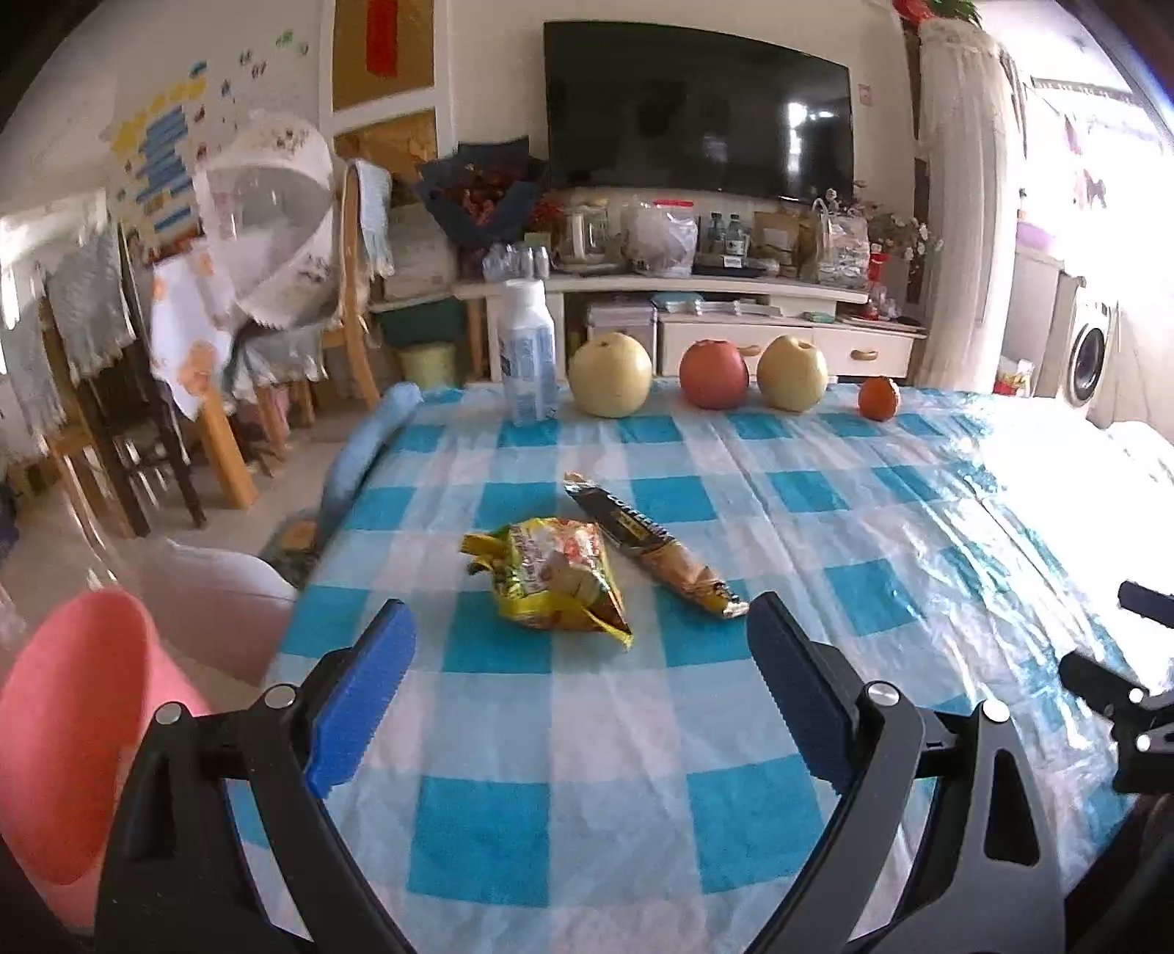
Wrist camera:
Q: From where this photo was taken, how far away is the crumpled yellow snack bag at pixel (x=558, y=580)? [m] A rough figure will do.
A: 0.21 m
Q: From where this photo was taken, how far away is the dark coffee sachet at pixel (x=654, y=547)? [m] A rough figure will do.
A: 0.26 m
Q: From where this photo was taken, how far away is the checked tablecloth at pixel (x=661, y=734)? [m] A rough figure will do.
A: 0.17 m
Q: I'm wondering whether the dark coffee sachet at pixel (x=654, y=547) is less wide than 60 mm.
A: yes
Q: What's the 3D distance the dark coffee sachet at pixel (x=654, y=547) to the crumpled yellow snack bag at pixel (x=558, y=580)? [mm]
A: 74 mm
